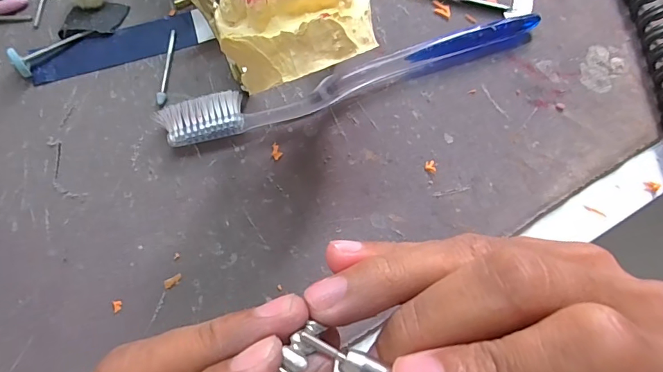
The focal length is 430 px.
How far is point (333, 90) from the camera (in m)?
0.201
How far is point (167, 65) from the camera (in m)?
0.213
